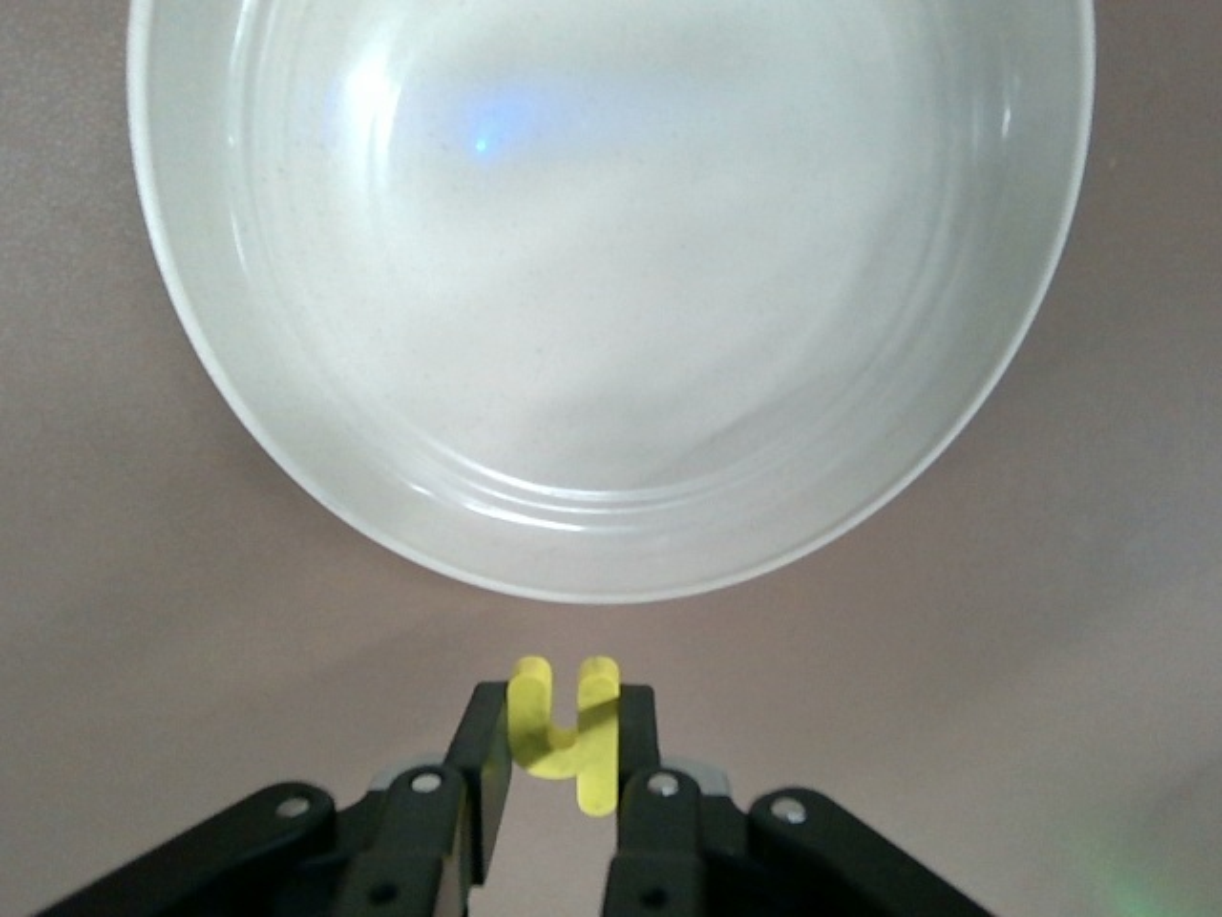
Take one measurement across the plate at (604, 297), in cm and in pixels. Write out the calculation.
Physical span ≈ 19.4 cm
Edges: (174, 301), (1037, 301)
Span in the image = 1037 - 174 = 863 px
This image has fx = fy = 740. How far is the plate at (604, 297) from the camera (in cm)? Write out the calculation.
Depth = focal length × physical span / span in the image = 740 × 19.4 / 863 = 16.6 cm
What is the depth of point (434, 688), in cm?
23.1
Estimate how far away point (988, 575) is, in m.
0.25
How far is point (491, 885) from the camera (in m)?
0.28
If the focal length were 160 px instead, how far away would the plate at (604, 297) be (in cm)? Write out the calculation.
Depth = focal length × physical span / span in the image = 160 × 19.4 / 863 = 3.6 cm
